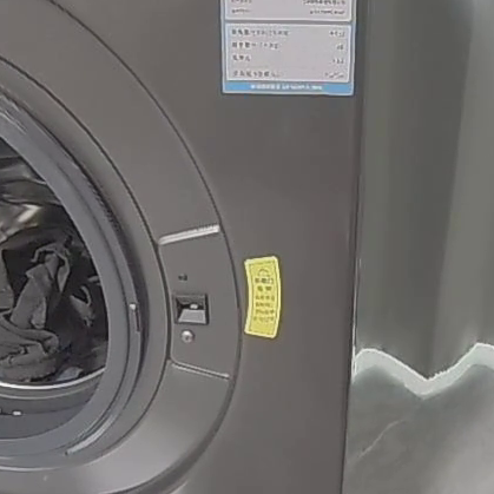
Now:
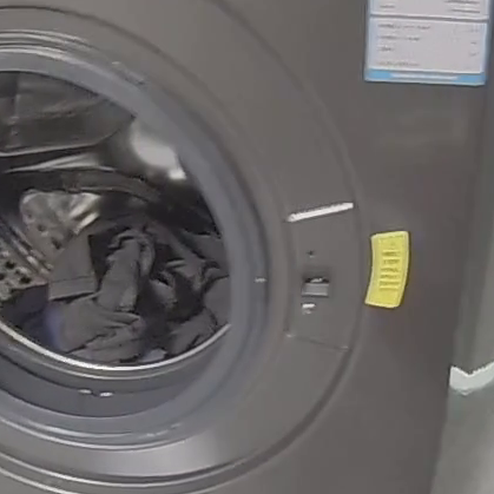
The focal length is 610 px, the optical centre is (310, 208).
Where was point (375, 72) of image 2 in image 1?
[232, 84]
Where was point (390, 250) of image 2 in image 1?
[263, 276]
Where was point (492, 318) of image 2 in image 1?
[451, 321]
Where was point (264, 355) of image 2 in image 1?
[149, 382]
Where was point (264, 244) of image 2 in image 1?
[134, 269]
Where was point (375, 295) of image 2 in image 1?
[252, 323]
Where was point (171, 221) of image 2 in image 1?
hidden
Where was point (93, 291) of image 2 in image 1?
[8, 308]
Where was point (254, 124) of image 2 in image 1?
[115, 141]
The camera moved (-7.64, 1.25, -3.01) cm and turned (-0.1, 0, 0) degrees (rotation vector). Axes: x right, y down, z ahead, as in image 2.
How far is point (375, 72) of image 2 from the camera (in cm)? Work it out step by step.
Same point in image 1: (232, 84)
Lens distortion: small
Corrected for the turn = (232, 84) rotated by (0.1, 0, 0) degrees = (232, 83)
Disparity in x = 232 - 375 = -143 px
Pixels from centre = 232 - 310 = -78 px
Depth = (focal length * move right - pixels from centre * move ahead) / disparity = (610 * (-7.64) - (-78) * (-3.01)) / (-143) = (-4660.4 - 234.78) / (-143) = -4895.18 / (-143) = 34.2 cm
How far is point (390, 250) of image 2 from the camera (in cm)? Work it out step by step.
Same point in image 1: (263, 276)
Lens distortion: small
Corrected for the turn = (263, 276) rotated by (0.1, 0, 0) degrees = (263, 275)
Disparity in x = 263 - 390 = -127 px
Pixels from centre = 263 - 310 = -47 px
Depth = (focal length * move right - pixels from centre * move ahead) / disparity = (610 * (-7.64) - (-47) * (-3.01)) / (-127) = (-4660.4 - 141.47) / (-127) = -4801.87 / (-127) = 37.8 cm
